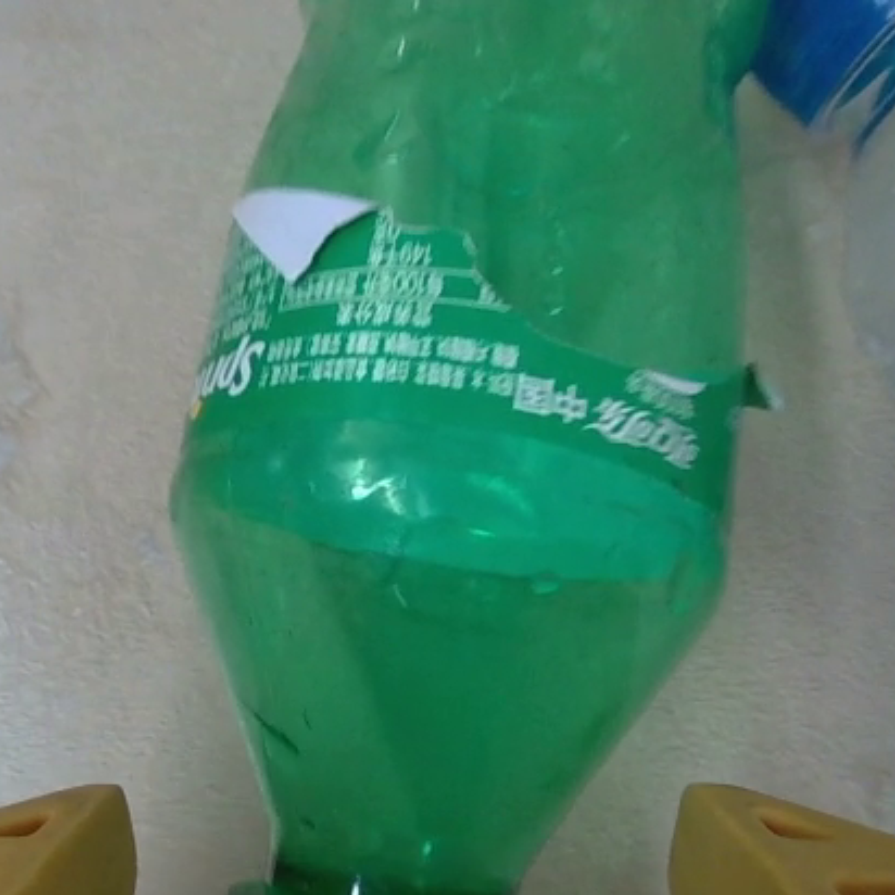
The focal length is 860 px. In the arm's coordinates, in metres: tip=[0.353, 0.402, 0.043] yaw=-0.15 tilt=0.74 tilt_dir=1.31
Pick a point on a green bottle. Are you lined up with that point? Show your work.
Green bottle: pixel (446, 546)
Spot straight below the gripper: (403, 824)
Error right in the picture ≈ 0.001 m
Error up in the picture ≈ 0.024 m
Picture right, in the arm's axes = (cos(yaw), sin(yaw)) = (cos(-0.15), sin(-0.15)) = (0.989, -0.149)
Picture up, in the arm's axes = (-sin(yaw), cos(yaw)) = (0.149, 0.989)
Move = error right · picture right + error up · picture up = 0.001 · (0.989, -0.149) + 0.024 · (0.149, 0.989) = (0.005, 0.024) m
Goal = tip + move = (0.353, 0.402) + (0.005, 0.024) = (0.358, 0.426) m
Length of the move = √(0.005² + 0.024²) = 0.025 m
Lined up (within 0.02 m)? 0.025 ≥ 0.02, so no
